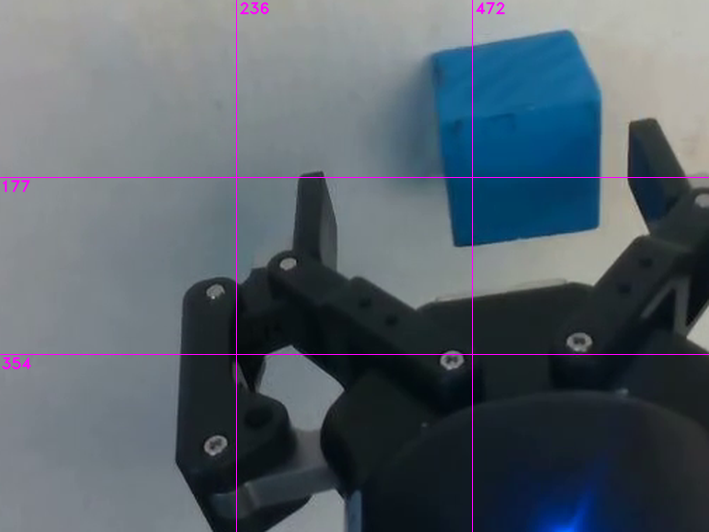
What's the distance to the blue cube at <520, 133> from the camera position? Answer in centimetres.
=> 26.1 cm
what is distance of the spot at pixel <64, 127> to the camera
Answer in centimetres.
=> 32.4 cm
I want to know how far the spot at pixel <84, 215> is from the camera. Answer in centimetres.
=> 34.9 cm
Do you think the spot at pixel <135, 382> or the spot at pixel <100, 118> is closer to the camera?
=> the spot at pixel <100, 118>
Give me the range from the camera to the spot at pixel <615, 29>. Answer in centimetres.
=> 29.5 cm
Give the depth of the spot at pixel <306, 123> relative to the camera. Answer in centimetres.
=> 31.9 cm
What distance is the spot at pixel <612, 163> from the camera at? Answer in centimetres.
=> 32.6 cm
